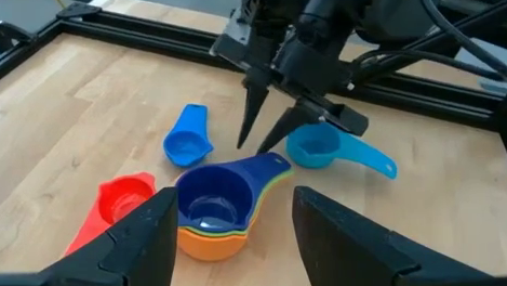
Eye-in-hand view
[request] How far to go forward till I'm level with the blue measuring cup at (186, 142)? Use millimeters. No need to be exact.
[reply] Something like 312 mm.
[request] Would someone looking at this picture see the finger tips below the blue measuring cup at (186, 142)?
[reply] Yes.
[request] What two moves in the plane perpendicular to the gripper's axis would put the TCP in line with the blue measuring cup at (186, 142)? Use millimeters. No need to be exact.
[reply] You'd move 31 mm left and 87 mm down.
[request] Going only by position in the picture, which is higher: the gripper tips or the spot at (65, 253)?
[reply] The gripper tips are higher in the picture.
